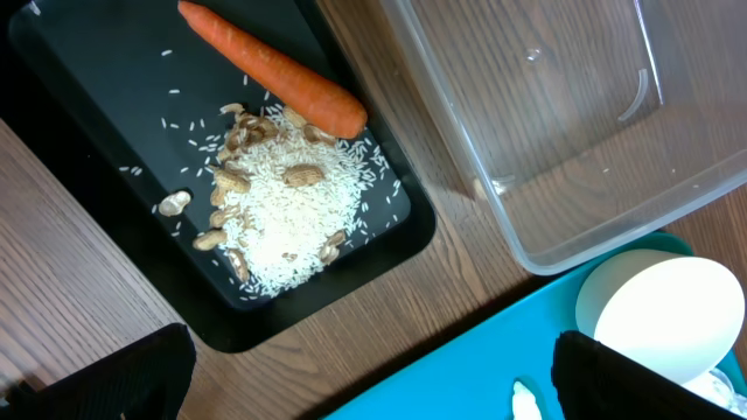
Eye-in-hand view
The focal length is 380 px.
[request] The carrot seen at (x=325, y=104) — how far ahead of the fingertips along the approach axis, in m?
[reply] 0.172 m.
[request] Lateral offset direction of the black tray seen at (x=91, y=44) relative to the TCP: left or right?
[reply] Left.
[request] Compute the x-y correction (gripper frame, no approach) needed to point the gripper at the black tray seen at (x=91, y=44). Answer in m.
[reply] 0.182 m to the left; 0.062 m up.
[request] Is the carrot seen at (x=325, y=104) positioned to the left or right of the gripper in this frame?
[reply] Left.
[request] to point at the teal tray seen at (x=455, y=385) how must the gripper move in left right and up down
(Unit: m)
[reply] 0.073 m to the right; 0.223 m down.
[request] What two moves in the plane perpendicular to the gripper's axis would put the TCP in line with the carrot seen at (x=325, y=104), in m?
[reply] 0.032 m to the left; 0.028 m up.
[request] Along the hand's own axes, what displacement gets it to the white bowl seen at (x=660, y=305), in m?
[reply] 0.217 m to the right; 0.118 m down; 0.155 m forward.
